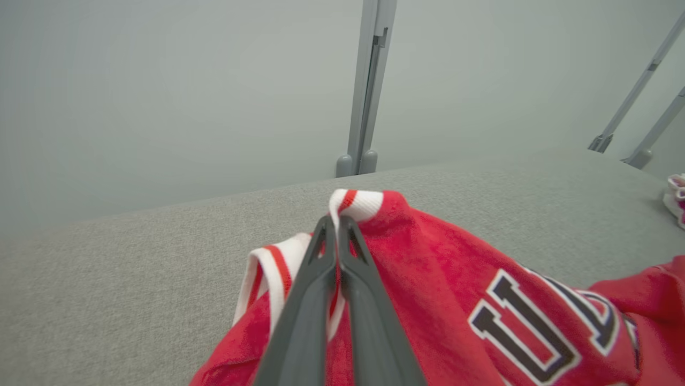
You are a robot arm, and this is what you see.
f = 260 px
Depth to the surface at (494, 51), please. Answer in centimeters. Tell me briefly. -> About 62.4 centimetres.
Which of the surface at (238, 154) or the surface at (430, 197) is the shorter distance from the camera? Tell me briefly. -> The surface at (430, 197).
Report the point-to-point distance between the surface at (100, 354) and the surface at (567, 192). Answer in centimeters. Tell me briefly. -> My estimate is 51.3 centimetres.
What's the extra depth of the surface at (597, 31) beyond the surface at (145, 354) in centimeters? Tell me briefly. -> Just about 54.3 centimetres.
Report the depth value at the surface at (567, 192). Answer in centimeters. Tell me briefly. -> It's roughly 35.4 centimetres from the lens.
If I'm looking through this camera, how far away is the surface at (100, 354) in centimeters? Tell me briefly. -> The camera is 14.8 centimetres from the surface at (100, 354).
what is distance between the surface at (145, 354) and the surface at (238, 154)
Answer in centimeters. Tell me briefly. -> Straight line: 44.9 centimetres.
